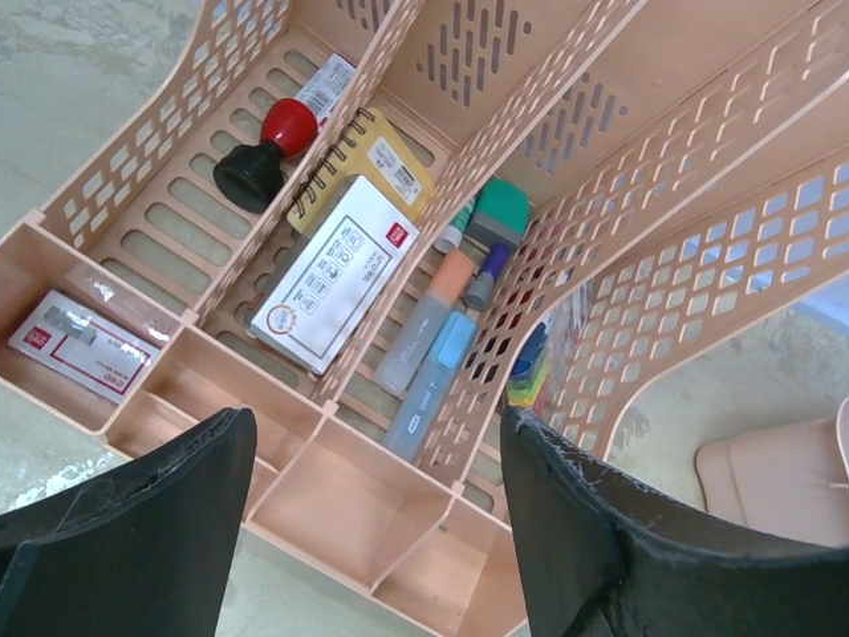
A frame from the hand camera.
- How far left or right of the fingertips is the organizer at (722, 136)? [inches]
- Looks like 6.4 inches to the right.
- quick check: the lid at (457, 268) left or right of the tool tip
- Easy: right.
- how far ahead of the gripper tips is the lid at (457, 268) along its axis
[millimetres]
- I'd say 226 millimetres.
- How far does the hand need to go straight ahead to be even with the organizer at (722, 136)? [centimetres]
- It's 17.0 centimetres.
